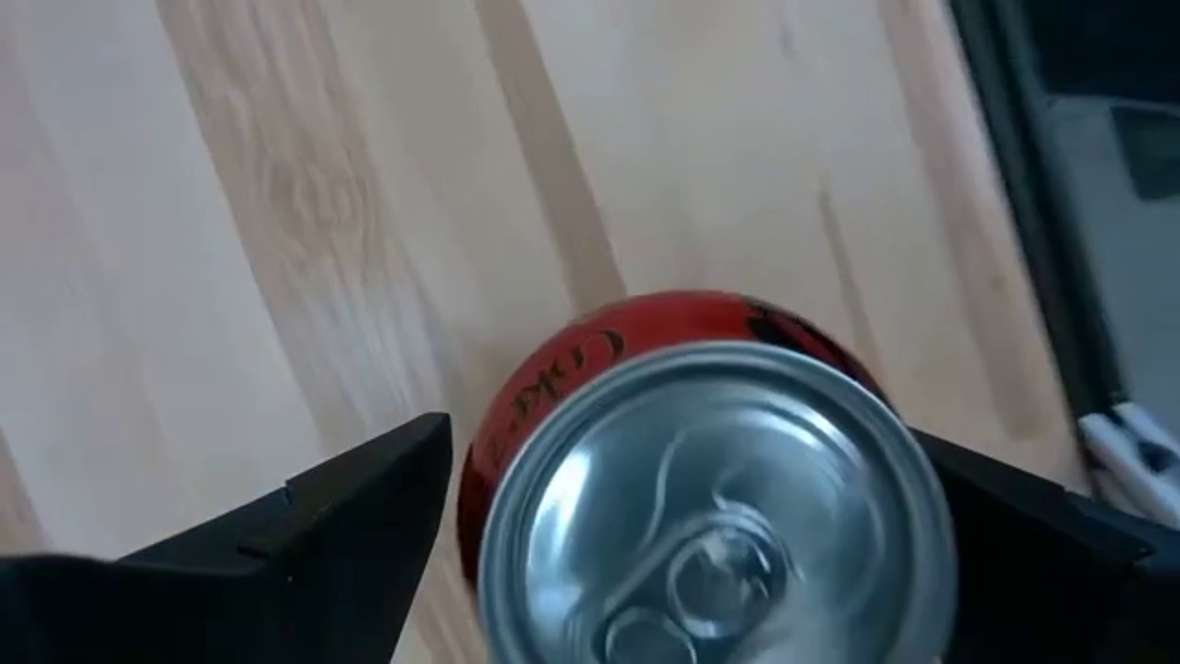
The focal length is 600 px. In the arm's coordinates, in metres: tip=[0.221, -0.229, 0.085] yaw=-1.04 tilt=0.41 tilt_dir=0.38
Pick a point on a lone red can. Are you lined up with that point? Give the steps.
Lone red can: pixel (710, 489)
Where the gripper would land: (650, 443)
Offset right in the image ≈ 0.001 m
Offset up in the image ≈ -0.002 m
Image right, in the arm's axes = (cos(yaw), sin(yaw)) = (cos(-1.04), sin(-1.04)) = (0.506, -0.862)
Image up, in the arm's axes = (-sin(yaw), cos(yaw)) = (0.862, 0.506)
Move = offset right × image right + offset up × image up = 0.001 × (0.506, -0.862) + (-0.002) × (0.862, 0.506) = (-0.001, -0.002) m
New position = tip + move = (0.221, -0.229) + (-0.001, -0.002) = (0.220, -0.231) m
Distance to move = √((-0.001)² + (-0.002)²) = 0.002 m
Lined up (within 0.02 m)? 0.002 < 0.02, so yes
